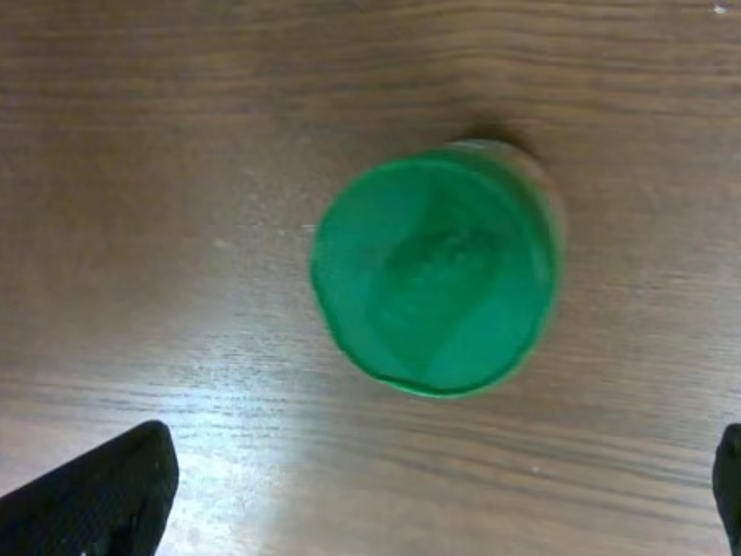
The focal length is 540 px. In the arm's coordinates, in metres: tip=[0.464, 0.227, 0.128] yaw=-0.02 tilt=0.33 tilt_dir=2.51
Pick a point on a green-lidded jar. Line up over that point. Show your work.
Green-lidded jar: at (437, 252)
Spot straight below the gripper: (487, 350)
Offset right in the image ≈ -0.014 m
Offset up in the image ≈ 0.026 m
Image right, in the arm's axes = (cos(yaw), sin(yaw)) = (cos(-0.02), sin(-0.02)) = (1.000, -0.020)
Image up, in the arm's axes = (-sin(yaw), cos(yaw)) = (0.020, 1.000)
Move = offset right · image right + offset up · image up = -0.014 · (1.000, -0.020) + 0.026 · (0.020, 1.000) = (-0.013, 0.026) m
Goal = tip + move = (0.464, 0.227) + (-0.013, 0.026) = (0.451, 0.253) m
Length of the move = √((-0.013)² + 0.026²) = 0.029 m
Lined up before the move (within 0.02 m)? 0.029 ≥ 0.02, so no
